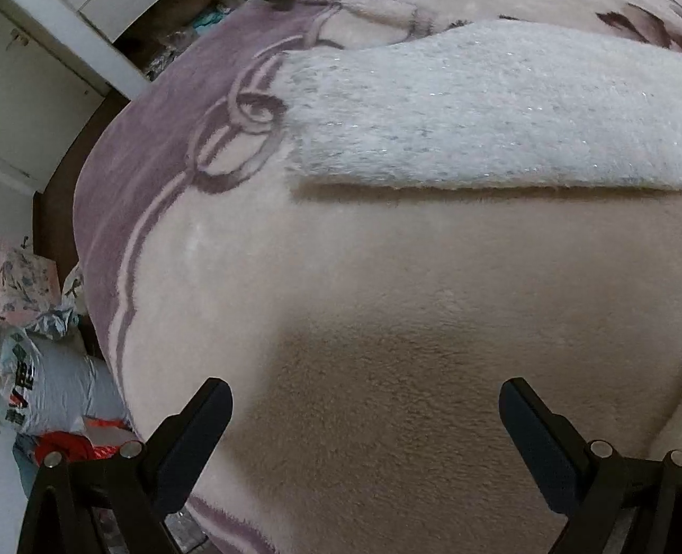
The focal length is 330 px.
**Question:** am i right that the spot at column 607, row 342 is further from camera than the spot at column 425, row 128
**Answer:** No.

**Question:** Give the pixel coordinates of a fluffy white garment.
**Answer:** column 510, row 111

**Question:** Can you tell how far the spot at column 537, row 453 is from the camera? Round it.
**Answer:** About 3 inches.

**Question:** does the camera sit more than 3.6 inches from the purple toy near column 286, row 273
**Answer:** I don't see the purple toy anywhere in the frame.

